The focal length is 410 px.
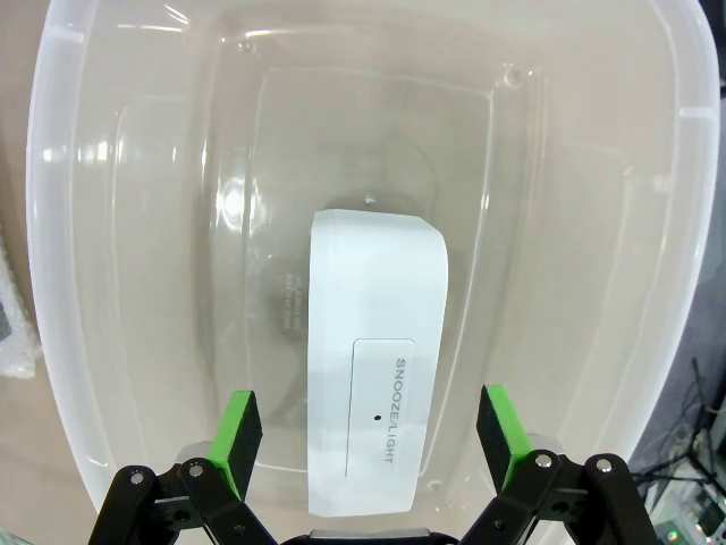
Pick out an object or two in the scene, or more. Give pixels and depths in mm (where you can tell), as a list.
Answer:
- bare clock [378, 340]: 141 mm
- clear tub [90, 227]

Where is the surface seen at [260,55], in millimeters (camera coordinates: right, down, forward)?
(-49, -109, 175)

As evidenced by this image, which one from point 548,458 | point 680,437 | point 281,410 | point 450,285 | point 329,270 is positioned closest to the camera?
point 548,458

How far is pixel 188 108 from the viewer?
18.0 cm

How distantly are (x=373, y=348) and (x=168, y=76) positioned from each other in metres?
0.17

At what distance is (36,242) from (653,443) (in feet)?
6.79

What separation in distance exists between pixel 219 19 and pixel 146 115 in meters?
0.06

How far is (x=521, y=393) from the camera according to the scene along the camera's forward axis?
0.753 ft

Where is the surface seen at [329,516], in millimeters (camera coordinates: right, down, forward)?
(-15, 108, 170)

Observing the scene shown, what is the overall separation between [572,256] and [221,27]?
207 millimetres

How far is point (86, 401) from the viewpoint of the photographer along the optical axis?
0.12m

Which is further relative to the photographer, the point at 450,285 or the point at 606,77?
the point at 450,285

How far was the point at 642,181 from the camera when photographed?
0.417 ft

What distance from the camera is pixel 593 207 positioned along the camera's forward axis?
163mm

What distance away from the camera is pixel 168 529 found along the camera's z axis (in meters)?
0.10

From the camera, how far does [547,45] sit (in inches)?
6.68

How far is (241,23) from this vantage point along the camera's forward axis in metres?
0.17

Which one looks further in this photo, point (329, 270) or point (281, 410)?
point (281, 410)
